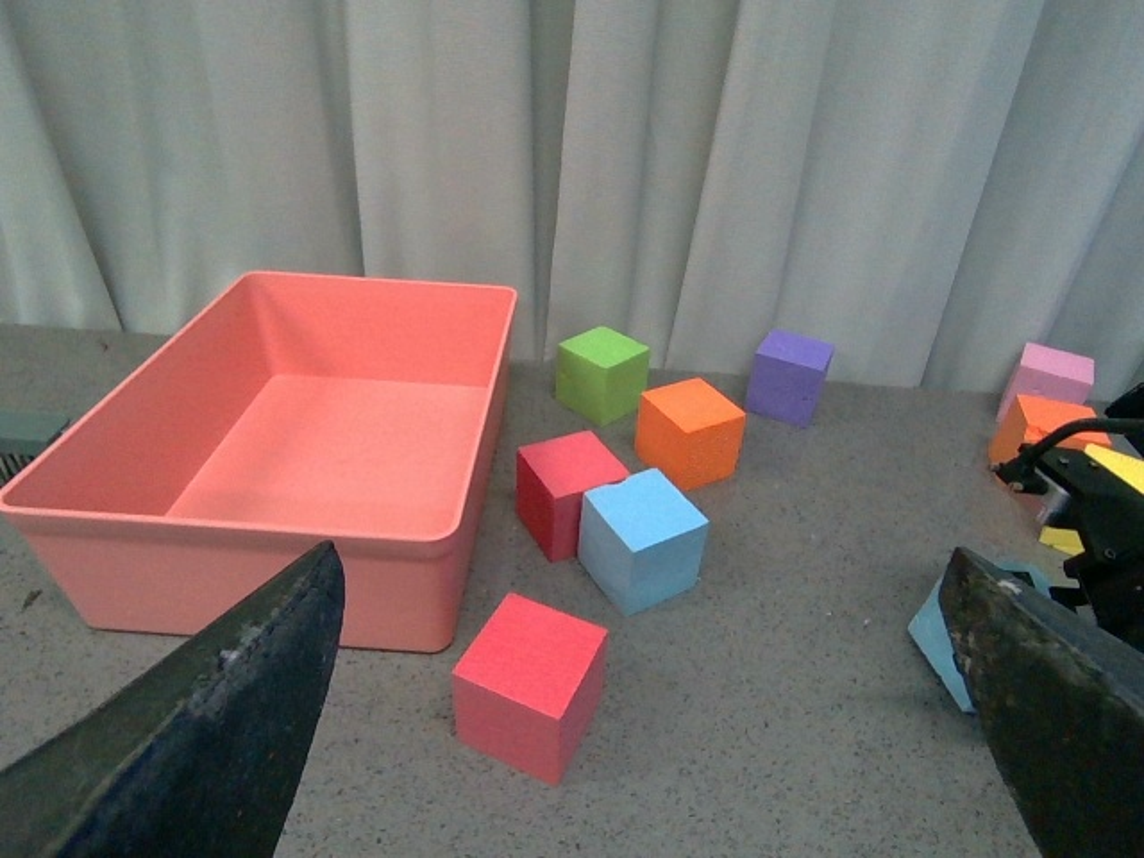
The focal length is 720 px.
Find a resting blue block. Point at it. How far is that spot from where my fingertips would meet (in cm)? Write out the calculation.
Where the fingertips would meet: pixel (643, 569), depth: about 10.2 cm
Resting blue block: pixel (640, 531), depth: about 43.0 cm
Forward = object depth - fingertip depth = 43.0 - 10.2 = 32.8 cm
Right of the fingertips: about 3.2 cm
Down from the fingertips: about 3.7 cm
Total distance = sqrt(forward^2 + right^2 + down^2) = sqrt(32.8^2 + 3.2^2 + 3.7^2) = 33.2 cm
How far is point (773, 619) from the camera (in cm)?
45.8
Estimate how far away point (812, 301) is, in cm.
69.0
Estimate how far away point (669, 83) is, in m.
0.600
